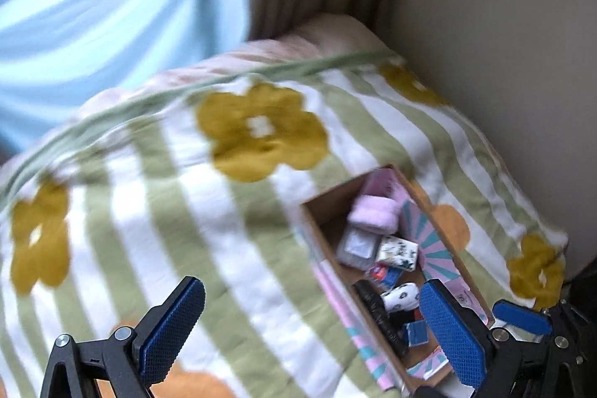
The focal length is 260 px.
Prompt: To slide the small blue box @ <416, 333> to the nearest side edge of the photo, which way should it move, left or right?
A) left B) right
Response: B) right

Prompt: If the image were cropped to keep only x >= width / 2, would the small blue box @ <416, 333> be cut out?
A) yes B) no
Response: B) no

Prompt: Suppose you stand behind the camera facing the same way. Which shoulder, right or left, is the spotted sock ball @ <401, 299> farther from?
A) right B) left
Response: B) left

